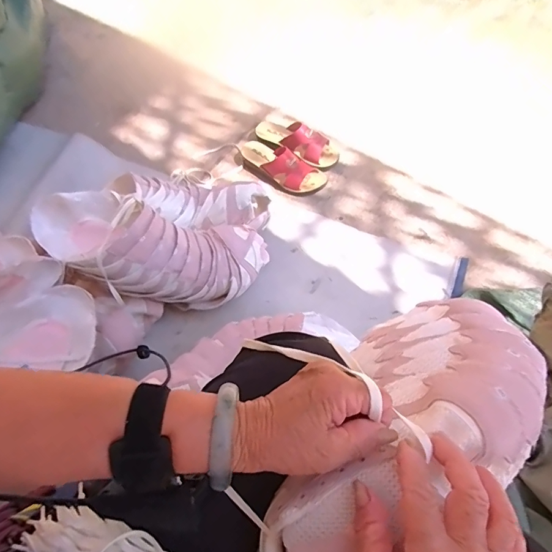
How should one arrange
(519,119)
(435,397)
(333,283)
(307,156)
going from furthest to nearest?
(519,119) → (307,156) → (333,283) → (435,397)

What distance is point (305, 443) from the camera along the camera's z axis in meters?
0.246

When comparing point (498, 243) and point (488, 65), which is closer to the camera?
point (498, 243)

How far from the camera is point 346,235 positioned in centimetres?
91.1

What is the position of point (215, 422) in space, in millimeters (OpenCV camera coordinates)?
(-38, 92, 253)

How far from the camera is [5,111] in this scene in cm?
97.2

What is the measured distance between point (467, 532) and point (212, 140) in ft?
3.394

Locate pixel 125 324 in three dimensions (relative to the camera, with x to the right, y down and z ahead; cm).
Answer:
(-27.0, 8.8, 72.8)

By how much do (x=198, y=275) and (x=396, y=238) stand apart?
0.454m

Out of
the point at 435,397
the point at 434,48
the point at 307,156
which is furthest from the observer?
the point at 434,48

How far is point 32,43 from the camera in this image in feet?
3.249

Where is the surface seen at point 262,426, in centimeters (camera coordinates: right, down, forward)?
(-0.8, 9.4, 25.3)

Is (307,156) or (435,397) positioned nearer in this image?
(435,397)

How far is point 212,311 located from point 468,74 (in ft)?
3.477

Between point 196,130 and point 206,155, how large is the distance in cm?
11.1

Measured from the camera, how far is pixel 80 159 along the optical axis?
39.52 inches

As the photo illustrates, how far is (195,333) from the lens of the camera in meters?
0.853

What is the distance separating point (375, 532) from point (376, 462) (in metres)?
0.047

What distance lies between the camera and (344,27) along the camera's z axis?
1361mm

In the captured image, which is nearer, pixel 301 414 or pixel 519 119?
pixel 301 414

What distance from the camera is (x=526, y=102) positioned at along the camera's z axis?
1.142m

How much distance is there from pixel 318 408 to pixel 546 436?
598 mm

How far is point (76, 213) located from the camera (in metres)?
0.693
